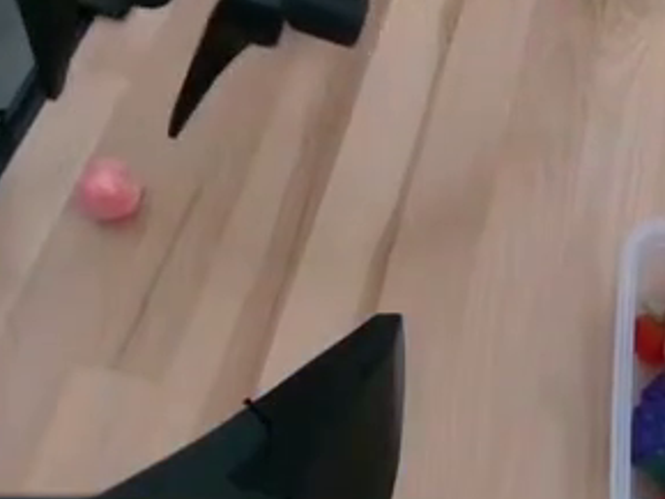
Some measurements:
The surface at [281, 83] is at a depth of 47.1 cm.
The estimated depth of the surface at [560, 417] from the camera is 36.2 cm.
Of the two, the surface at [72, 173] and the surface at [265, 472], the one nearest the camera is the surface at [265, 472].
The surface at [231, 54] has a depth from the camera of 32.7 cm.
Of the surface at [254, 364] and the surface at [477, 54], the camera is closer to the surface at [254, 364].
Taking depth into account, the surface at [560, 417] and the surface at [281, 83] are 25.9 cm apart.
